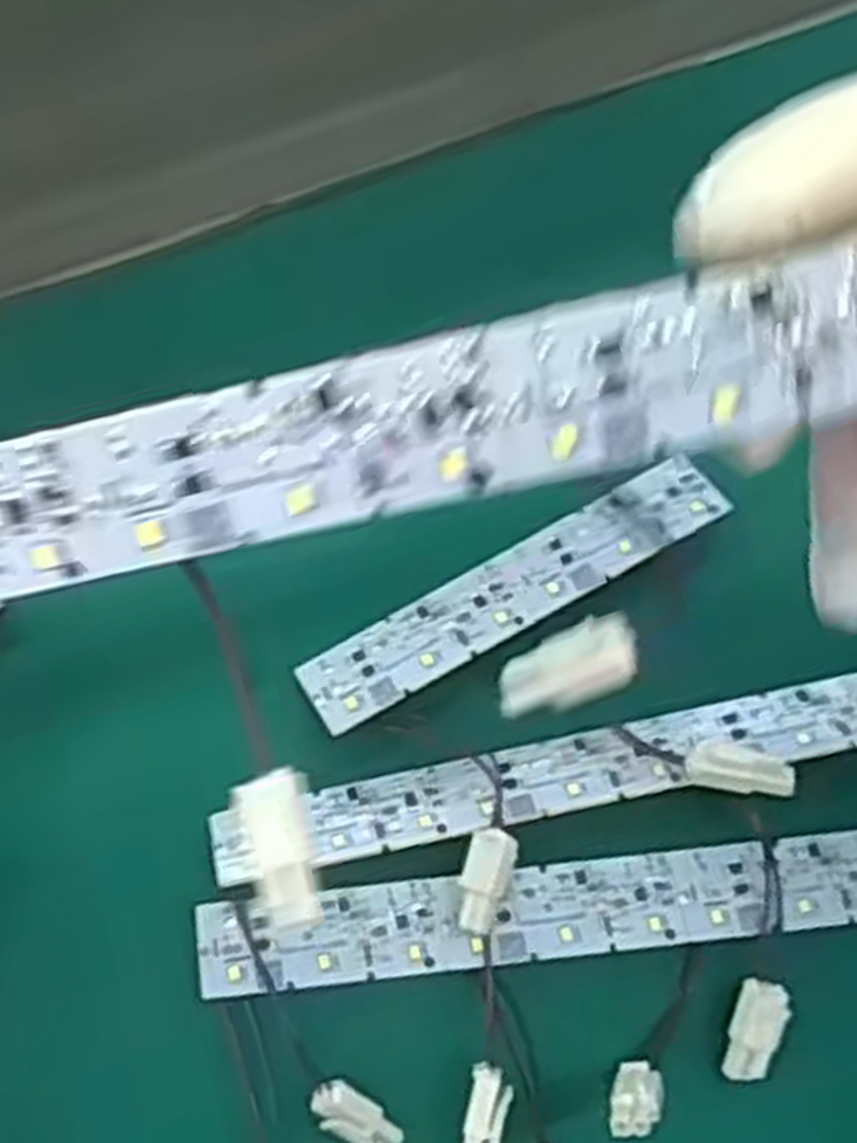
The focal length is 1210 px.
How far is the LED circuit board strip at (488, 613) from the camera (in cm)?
33.7
